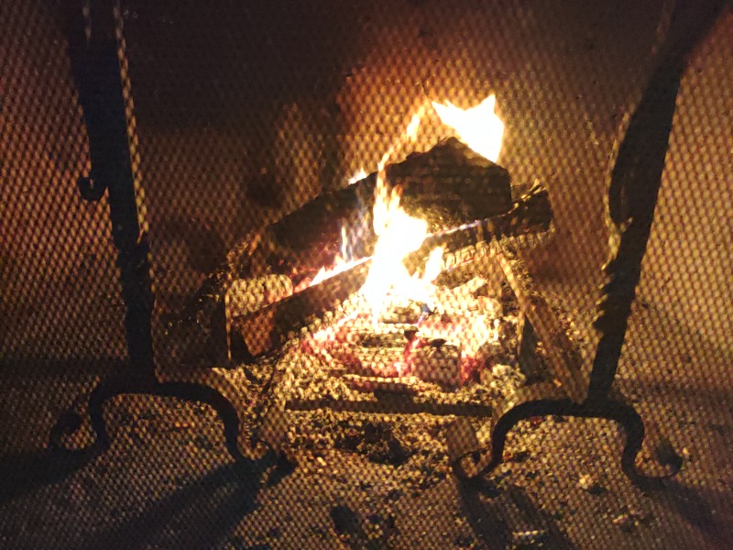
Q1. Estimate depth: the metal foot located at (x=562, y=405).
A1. Roughly 0.64 metres from the viewpoint.

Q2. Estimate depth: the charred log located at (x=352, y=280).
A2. Roughly 0.75 metres from the viewpoint.

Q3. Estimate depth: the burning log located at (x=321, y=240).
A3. Roughly 0.88 metres from the viewpoint.

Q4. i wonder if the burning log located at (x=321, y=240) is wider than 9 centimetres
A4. Yes

